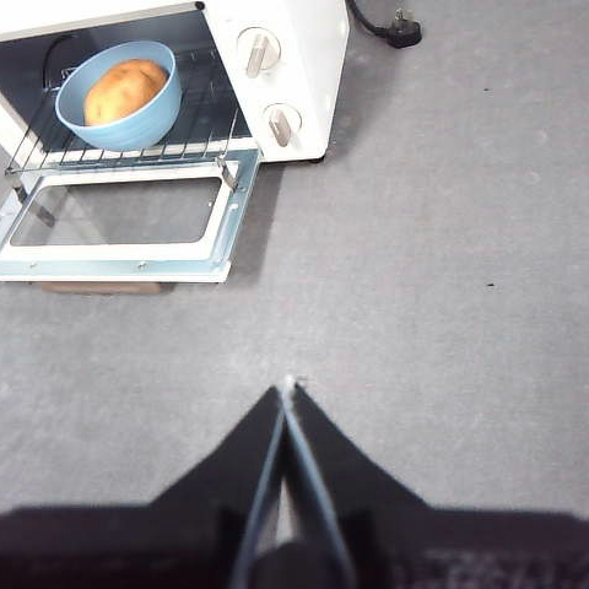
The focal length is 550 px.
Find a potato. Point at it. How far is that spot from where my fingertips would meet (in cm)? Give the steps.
Where the fingertips would meet: pixel (286, 399), depth ≈ 13.4 cm
Potato: pixel (125, 90), depth ≈ 50.3 cm
Ahead = object depth − fingertip depth = 50.3 − 13.4 = 36.9 cm
Right of the fingertips ≈ -14.6 cm
Down from the fingertips ≈ -21.0 cm
Total distance = √(ahead² + right² + down²) = √(36.9² + (-14.6)² + (-21.0)²) = 44.9 cm
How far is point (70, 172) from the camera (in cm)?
61.3
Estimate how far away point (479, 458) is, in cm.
39.1
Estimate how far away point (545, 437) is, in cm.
38.8
